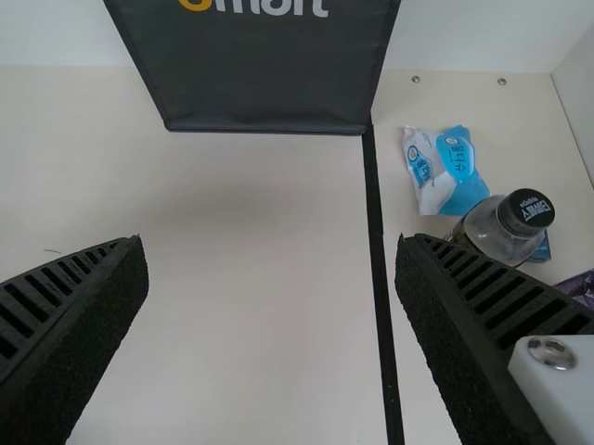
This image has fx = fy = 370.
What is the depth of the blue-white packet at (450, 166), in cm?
44.8
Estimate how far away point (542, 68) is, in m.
0.589
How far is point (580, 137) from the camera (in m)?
0.536
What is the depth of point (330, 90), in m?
0.469
